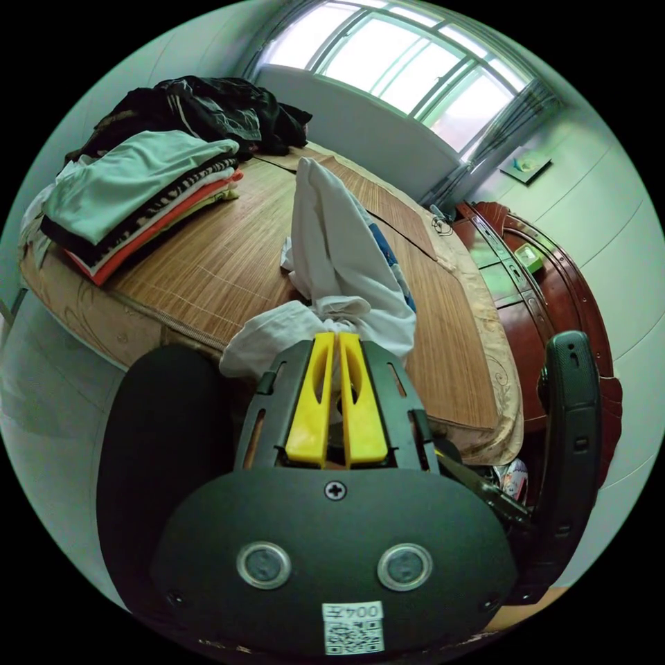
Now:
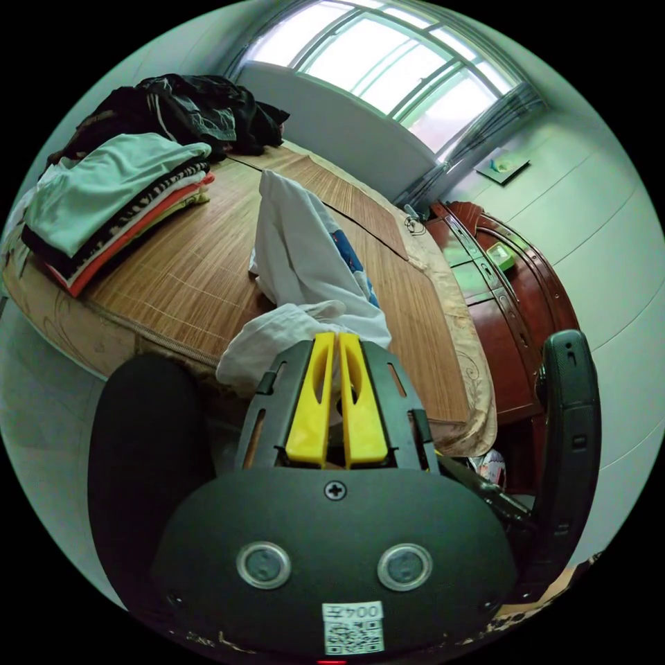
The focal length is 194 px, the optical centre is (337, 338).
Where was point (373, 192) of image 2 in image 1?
[398, 192]
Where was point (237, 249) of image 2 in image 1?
[268, 244]
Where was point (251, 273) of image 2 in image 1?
[282, 269]
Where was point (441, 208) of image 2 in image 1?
[467, 208]
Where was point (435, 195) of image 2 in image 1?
[460, 195]
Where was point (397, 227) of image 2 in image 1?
[425, 227]
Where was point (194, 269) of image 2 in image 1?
[224, 262]
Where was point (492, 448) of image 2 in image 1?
[517, 457]
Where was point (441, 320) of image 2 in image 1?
[471, 322]
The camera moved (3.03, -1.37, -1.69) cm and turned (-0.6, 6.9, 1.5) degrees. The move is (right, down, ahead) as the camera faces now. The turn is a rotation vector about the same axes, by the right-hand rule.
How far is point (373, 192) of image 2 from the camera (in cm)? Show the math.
Same point in image 1: (398, 192)
Lens distortion: too large to triangulate
Depth by eye ~ 204.4 cm
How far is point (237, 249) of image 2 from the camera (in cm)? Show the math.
Same point in image 1: (268, 244)
Lens distortion: too large to triangulate
Depth by eye ~ 58.2 cm
